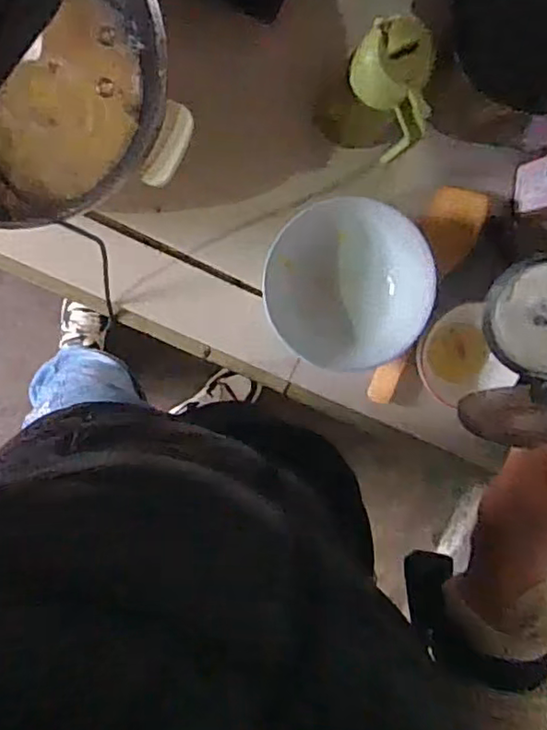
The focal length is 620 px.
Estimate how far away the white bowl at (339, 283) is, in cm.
64.4
